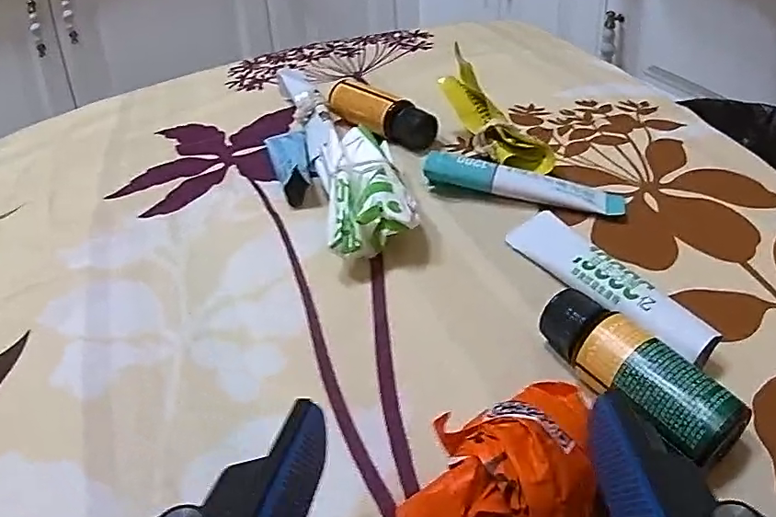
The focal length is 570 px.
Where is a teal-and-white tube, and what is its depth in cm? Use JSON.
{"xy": [523, 186], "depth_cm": 23.7}
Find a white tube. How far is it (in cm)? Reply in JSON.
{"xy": [610, 278], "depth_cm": 18.7}
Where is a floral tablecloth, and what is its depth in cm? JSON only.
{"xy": [82, 315], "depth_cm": 19.1}
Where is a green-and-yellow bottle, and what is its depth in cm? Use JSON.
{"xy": [643, 374], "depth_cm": 14.6}
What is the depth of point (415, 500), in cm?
10.9
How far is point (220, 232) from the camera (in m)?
0.233
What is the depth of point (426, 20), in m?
1.195
